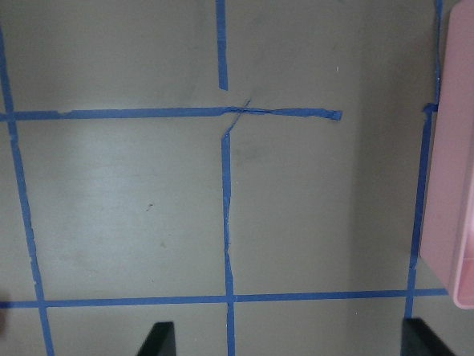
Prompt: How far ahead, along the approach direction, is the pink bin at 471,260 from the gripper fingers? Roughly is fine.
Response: 315 mm

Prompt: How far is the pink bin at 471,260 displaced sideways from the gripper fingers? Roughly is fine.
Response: right 259 mm

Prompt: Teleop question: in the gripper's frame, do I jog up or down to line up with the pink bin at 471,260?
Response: down

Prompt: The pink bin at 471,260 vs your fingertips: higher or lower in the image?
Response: higher

